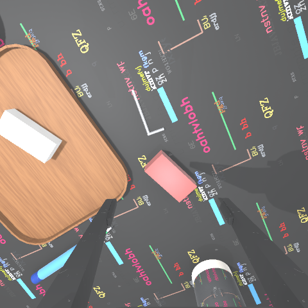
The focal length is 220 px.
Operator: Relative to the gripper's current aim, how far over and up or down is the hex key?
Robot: left 0.018 meters, up 0.037 meters
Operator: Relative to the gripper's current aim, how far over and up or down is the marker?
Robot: left 0.141 meters, down 0.162 meters
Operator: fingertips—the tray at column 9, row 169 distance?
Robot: approximately 0.222 meters
